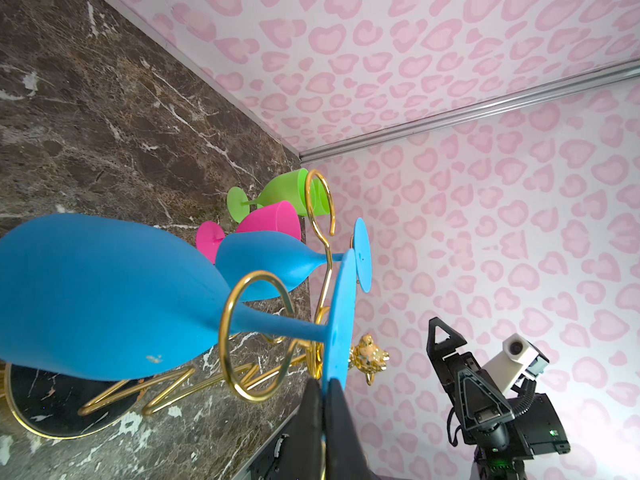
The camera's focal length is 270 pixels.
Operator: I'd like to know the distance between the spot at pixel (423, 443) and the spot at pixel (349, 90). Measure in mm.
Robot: ~961 mm
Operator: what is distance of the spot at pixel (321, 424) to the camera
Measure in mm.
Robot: I'd estimate 74 mm.
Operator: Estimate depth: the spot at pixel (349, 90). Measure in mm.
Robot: Depth: 672 mm.
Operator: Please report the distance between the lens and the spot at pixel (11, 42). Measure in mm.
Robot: Its depth is about 277 mm.
